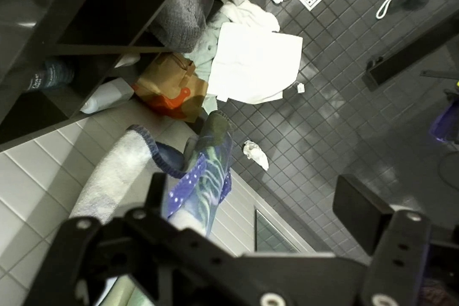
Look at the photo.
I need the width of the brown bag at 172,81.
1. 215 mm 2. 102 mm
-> 1. 215 mm
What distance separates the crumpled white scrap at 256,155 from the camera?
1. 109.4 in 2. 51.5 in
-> 2. 51.5 in
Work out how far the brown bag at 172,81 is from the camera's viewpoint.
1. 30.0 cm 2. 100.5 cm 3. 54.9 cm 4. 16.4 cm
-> 2. 100.5 cm
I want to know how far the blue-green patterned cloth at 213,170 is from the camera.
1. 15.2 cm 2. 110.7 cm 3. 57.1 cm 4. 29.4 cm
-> 3. 57.1 cm
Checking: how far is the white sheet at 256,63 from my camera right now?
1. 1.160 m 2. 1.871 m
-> 1. 1.160 m
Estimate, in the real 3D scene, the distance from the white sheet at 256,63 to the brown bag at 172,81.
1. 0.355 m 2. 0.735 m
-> 1. 0.355 m
